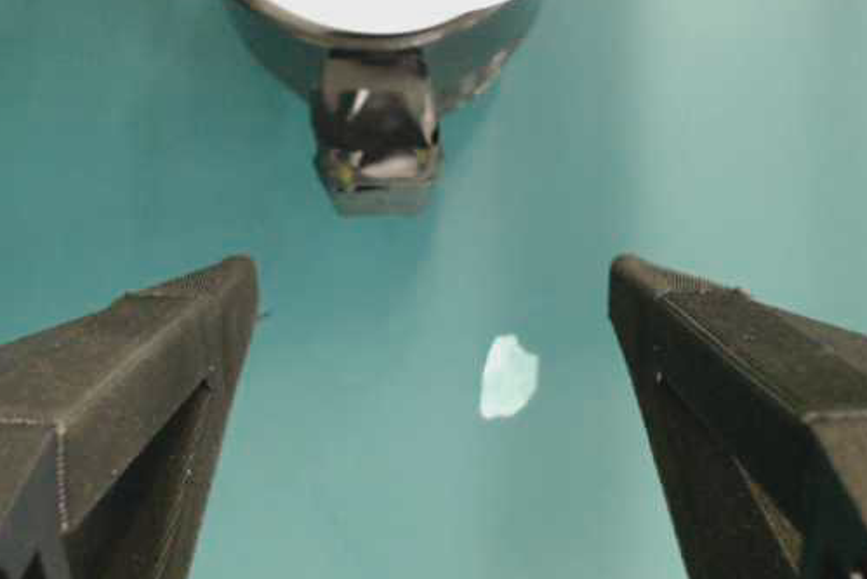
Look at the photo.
Teleop here, how wide is the pale scrap so I can set the jaws? 1.3 cm
In this picture, how far from the camera is the pale scrap? 23.9 cm
